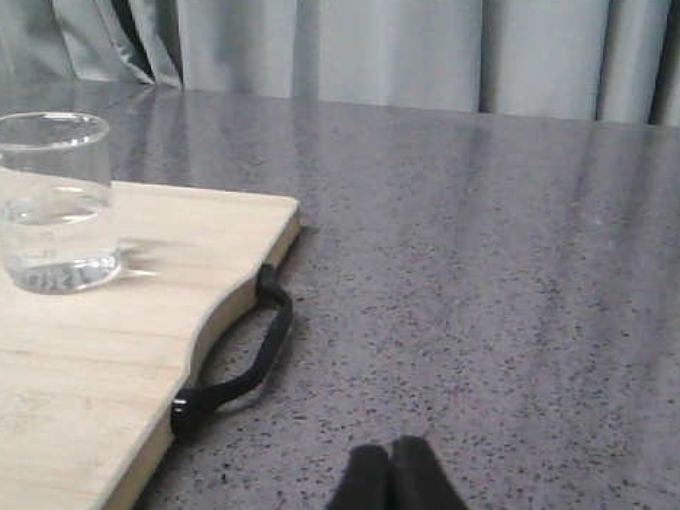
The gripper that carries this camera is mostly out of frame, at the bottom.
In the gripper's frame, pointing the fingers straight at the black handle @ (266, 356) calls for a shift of 4.5 cm left and 4.0 cm down.
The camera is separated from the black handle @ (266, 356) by 26.2 cm.
